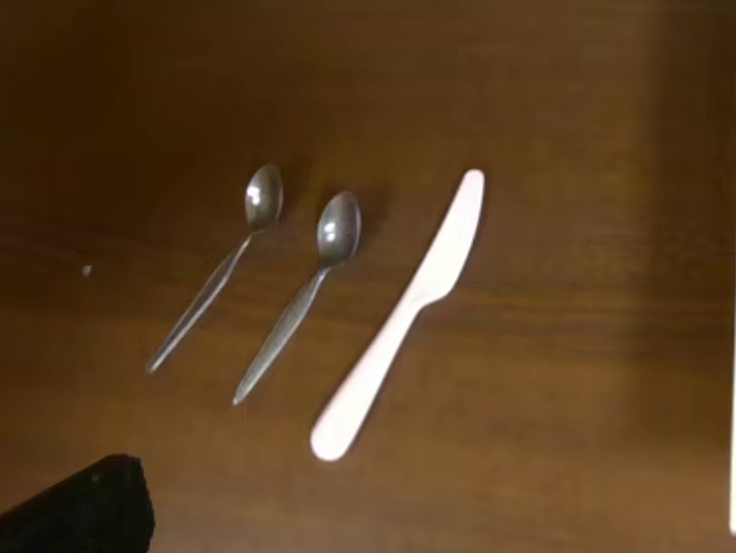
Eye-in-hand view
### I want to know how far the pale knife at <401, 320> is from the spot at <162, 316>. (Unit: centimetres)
~14.9 centimetres

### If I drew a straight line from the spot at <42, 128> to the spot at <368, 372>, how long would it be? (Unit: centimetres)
~30.1 centimetres

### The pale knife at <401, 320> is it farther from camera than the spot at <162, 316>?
no

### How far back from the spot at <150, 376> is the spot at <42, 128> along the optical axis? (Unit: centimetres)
~8.2 centimetres

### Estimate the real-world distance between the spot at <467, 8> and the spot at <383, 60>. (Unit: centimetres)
~6.1 centimetres

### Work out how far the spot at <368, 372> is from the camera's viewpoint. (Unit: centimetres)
~35.2 centimetres

